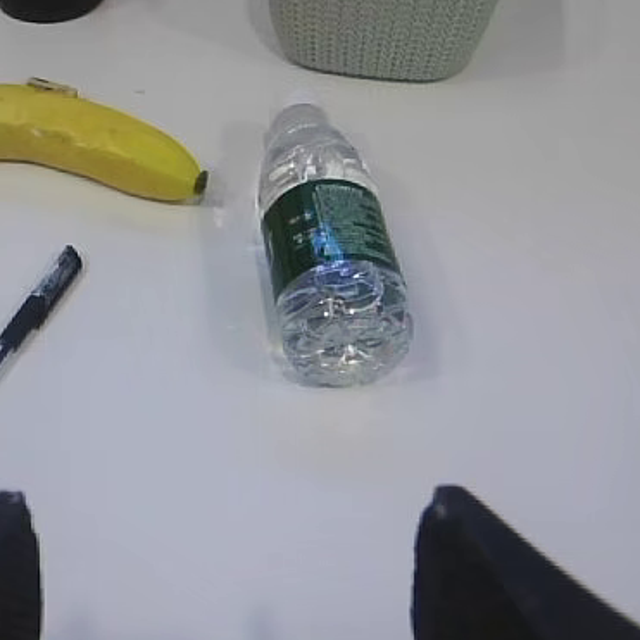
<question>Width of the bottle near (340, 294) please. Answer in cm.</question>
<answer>5.5 cm.</answer>
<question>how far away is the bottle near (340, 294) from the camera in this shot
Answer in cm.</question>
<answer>36.1 cm.</answer>
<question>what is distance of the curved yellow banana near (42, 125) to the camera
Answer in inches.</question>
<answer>18.4 in.</answer>
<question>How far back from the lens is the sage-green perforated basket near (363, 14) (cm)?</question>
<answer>49.9 cm.</answer>
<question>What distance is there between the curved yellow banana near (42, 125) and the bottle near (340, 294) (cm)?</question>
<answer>20.9 cm.</answer>
